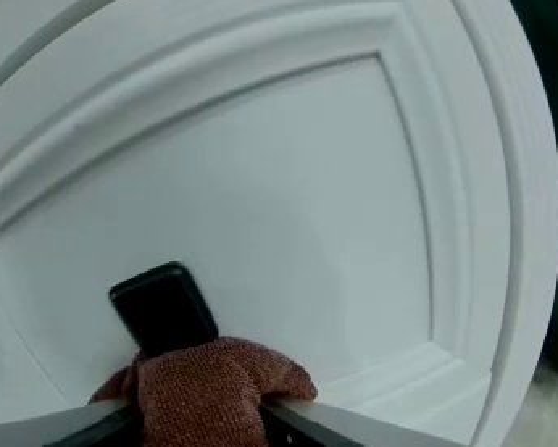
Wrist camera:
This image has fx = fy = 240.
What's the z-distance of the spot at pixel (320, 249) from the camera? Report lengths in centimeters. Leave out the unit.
9.6

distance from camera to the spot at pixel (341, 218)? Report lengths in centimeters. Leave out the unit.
9.6

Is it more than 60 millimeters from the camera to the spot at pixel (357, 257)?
yes

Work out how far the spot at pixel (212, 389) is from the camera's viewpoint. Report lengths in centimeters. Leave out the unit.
6.7

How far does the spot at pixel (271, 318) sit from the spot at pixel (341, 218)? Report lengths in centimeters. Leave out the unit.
4.8

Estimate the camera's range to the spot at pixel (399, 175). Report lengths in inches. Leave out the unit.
3.9

